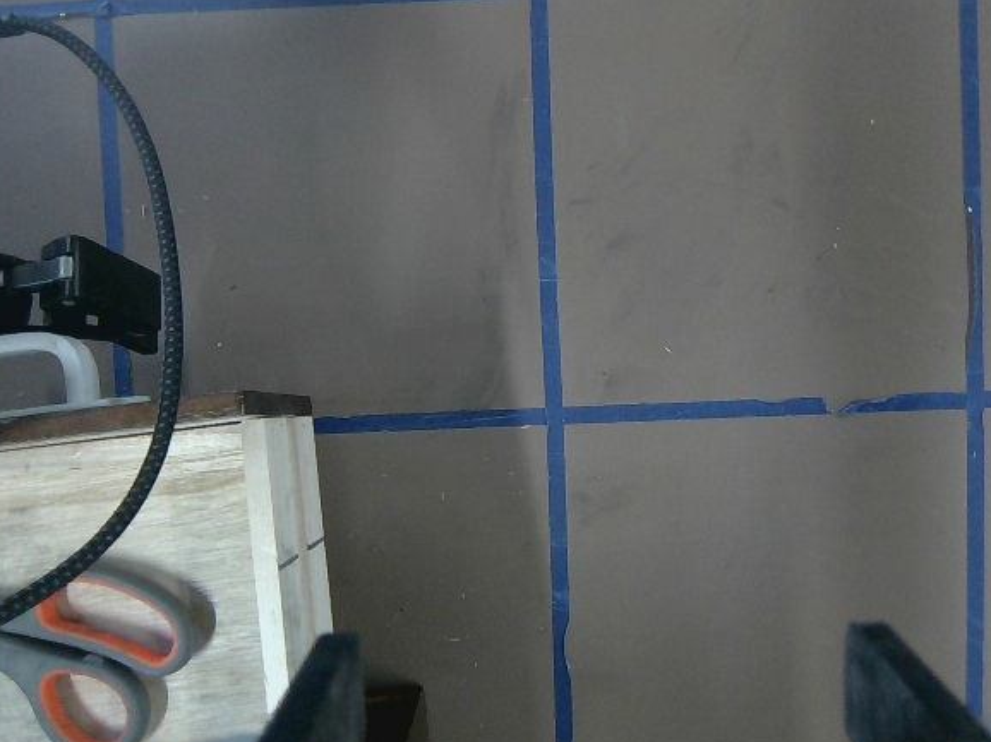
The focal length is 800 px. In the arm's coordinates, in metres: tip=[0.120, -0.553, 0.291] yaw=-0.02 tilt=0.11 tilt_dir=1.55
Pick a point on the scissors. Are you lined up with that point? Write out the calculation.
Scissors: at (45, 648)
Spot straight below the gripper: (565, 459)
Gap right in the image ≈ -0.223 m
Gap up in the image ≈ -0.059 m
Image right, in the arm's axes = (cos(yaw), sin(yaw)) = (cos(-0.02), sin(-0.02)) = (1.000, -0.020)
Image up, in the arm's axes = (-sin(yaw), cos(yaw)) = (0.020, 1.000)
Move = gap right * image right + gap up * image up = -0.223 * (1.000, -0.020) + (-0.059) * (0.020, 1.000) = (-0.224, -0.055) m
New position = tip + move = (0.120, -0.553) + (-0.224, -0.055) = (-0.104, -0.608) m
Length of the move = sqrt((-0.224)^2 + (-0.055)^2) = 0.231 m
Lined up (within 0.02 m)? 0.231 >= 0.02, so no
